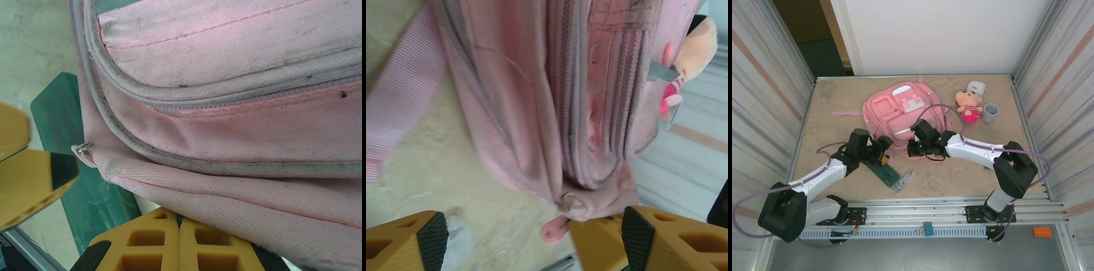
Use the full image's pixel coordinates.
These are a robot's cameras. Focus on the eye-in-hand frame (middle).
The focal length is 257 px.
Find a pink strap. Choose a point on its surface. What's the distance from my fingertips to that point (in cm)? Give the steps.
Where the fingertips would meet: at (535, 222), depth ≈ 9.3 cm
Pink strap: at (395, 115), depth ≈ 13.3 cm
Forward = object depth − fingertip depth = 13.3 − 9.3 = 4.0 cm
Right of the fingertips ≈ -7.2 cm
Down from the fingertips ≈ -4.1 cm
Distance = √(forward² + right² + down²) = √(4.0² + (-7.2)² + (-4.1)²) = 9.2 cm
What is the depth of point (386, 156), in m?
0.139
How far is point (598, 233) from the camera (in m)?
0.128
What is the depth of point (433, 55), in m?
0.136
